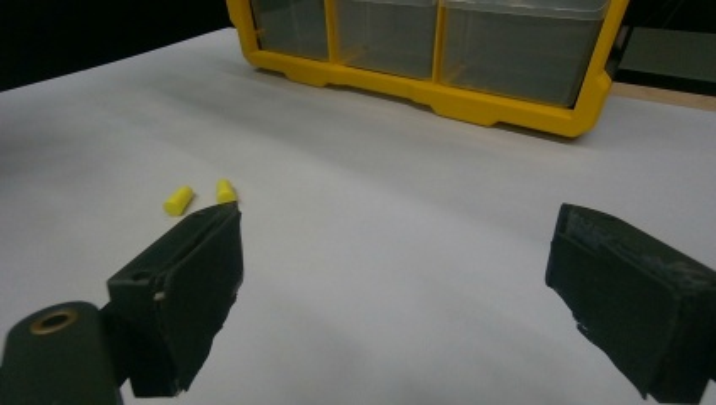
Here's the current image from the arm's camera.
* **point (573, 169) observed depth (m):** 0.270
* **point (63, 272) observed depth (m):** 0.216
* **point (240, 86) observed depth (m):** 0.432
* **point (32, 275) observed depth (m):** 0.215
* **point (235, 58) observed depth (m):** 0.521
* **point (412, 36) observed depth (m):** 0.333
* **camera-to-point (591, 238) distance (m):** 0.079
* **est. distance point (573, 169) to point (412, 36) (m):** 0.179
